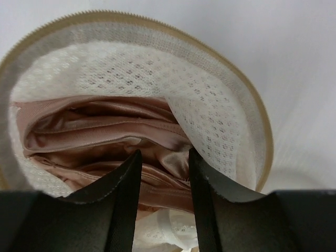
> Need to know if the spot at pixel 334,160 is further from the camera than the pink satin bra at 100,131. Return a boolean.
True
> Need to know if the spot at pixel 83,151 is further from the camera than the spot at pixel 237,210. Return a boolean.
True
> Need to know if the spot at pixel 82,111 is further from the camera than the spot at pixel 115,209. Return a boolean.
True
> Need to know if the spot at pixel 277,28 is further from the camera than the spot at pixel 198,236. Return a boolean.
True
> What's the straight distance from the spot at pixel 334,160 over to the spot at pixel 198,236 in cm?
Approximately 16.2 cm.
